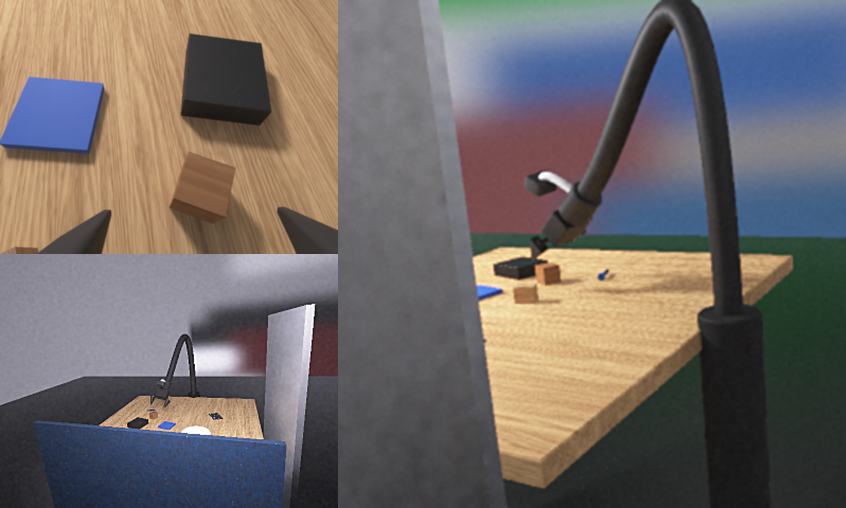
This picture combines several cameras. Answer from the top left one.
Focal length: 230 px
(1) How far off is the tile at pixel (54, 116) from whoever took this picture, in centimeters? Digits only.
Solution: 19.7
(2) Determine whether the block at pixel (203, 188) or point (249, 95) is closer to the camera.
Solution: block at pixel (203, 188)
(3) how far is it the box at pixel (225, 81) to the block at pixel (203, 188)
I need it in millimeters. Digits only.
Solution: 105
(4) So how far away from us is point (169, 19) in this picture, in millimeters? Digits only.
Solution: 285
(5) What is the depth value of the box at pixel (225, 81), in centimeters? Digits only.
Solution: 20.9
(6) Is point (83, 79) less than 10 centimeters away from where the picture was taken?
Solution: no
